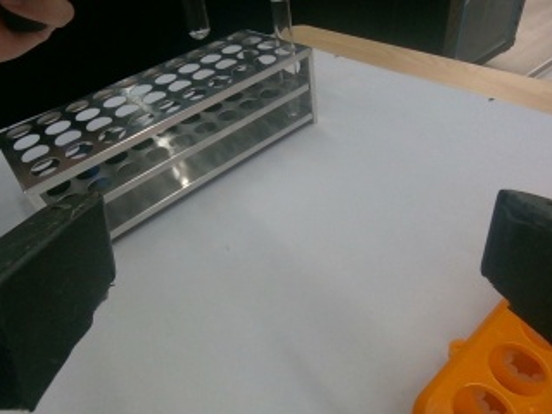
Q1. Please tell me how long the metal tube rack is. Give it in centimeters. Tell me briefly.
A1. Approximately 24.2 cm.

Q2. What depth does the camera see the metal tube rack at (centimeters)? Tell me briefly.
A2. Estimated at 25.8 cm.

